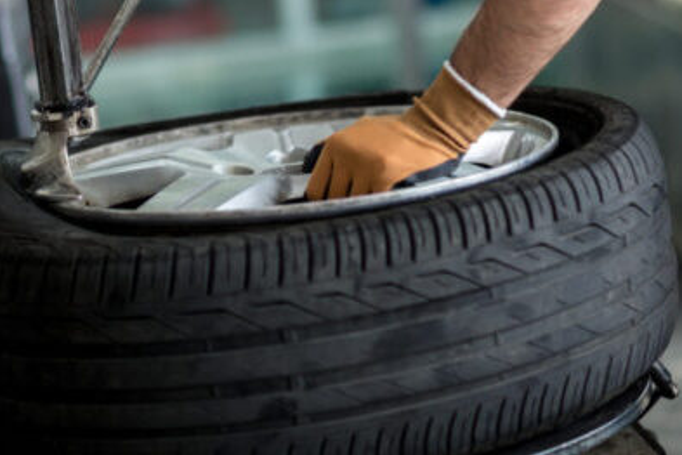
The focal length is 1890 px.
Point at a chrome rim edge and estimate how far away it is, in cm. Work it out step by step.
Location: (271, 169)
Edge pixels: (77, 183), (556, 145)
Span in the image = √((556 − 77)² + (183 − 145)²) = 481 px
Actual span ≈ 45.8 cm
Depth = focal length × actual span / span in the image = 1890 × 45.8 / 481 = 180.0 cm
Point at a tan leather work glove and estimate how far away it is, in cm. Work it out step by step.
Location: (403, 141)
Edge pixels: (306, 190), (490, 101)
Span in the image = √((490 − 306)² + (190 − 101)²) = 204 px
Actual span ≈ 18.2 cm
Depth = focal length × actual span / span in the image = 1890 × 18.2 / 204 = 168.6 cm
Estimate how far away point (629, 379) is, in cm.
154.3
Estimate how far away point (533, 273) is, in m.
1.464
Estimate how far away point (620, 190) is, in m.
1.540
